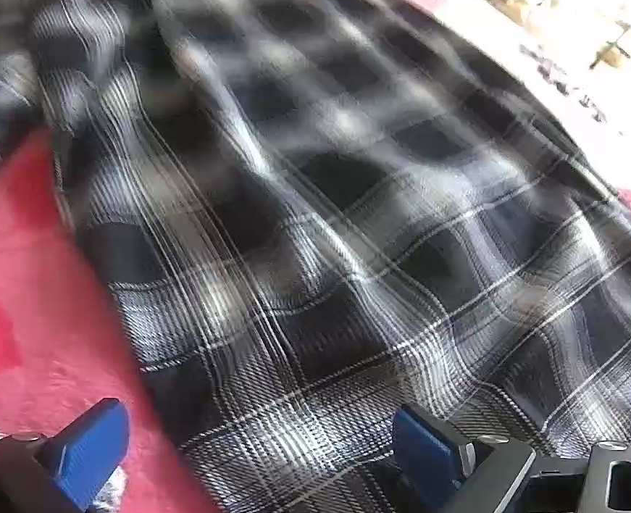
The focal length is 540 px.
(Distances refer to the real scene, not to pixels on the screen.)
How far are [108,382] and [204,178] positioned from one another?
0.302ft

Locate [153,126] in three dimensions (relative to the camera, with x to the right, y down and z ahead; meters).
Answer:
(-0.071, -0.058, 0.230)

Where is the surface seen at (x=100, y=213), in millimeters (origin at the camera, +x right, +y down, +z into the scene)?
(-80, -17, 192)

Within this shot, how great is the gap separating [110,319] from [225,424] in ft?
0.179

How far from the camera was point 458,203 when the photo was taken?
21.7 cm

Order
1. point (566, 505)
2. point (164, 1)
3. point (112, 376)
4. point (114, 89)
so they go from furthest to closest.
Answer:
point (164, 1) > point (114, 89) > point (112, 376) > point (566, 505)

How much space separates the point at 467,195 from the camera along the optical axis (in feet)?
0.732

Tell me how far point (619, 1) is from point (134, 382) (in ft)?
7.133

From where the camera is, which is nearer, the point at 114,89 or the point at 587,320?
the point at 587,320

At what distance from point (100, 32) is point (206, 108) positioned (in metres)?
0.083

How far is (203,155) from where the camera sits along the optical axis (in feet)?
0.724

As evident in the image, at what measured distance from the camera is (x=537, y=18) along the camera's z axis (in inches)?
67.50

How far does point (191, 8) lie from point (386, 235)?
0.189 metres

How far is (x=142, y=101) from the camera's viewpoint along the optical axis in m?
0.238

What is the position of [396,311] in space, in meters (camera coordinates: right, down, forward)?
(0.028, 0.018, 0.183)

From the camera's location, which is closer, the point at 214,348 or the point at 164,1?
the point at 214,348

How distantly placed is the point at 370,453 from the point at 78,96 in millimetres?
189

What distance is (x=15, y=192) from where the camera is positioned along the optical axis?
19.9 cm

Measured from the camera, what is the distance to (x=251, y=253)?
194 millimetres

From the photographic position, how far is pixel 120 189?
7.95 inches

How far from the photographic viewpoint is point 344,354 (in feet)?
0.556

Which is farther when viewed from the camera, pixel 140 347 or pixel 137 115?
pixel 137 115

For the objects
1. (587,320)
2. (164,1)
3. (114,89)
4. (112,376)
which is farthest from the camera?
(164,1)
